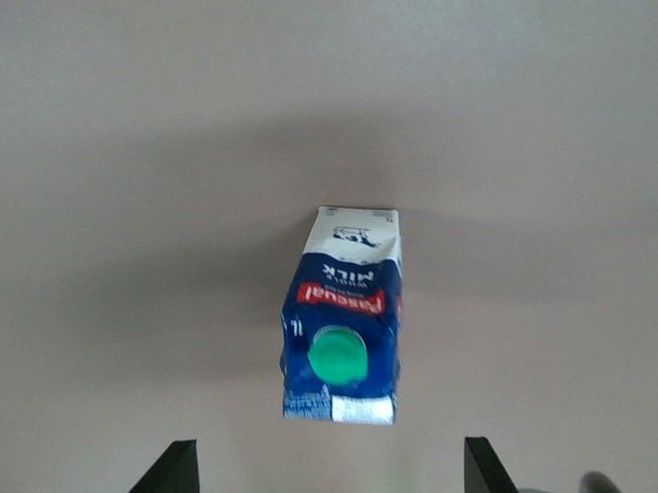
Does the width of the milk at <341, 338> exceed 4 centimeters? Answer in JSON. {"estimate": true}
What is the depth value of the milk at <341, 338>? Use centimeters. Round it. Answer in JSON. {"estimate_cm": 26}
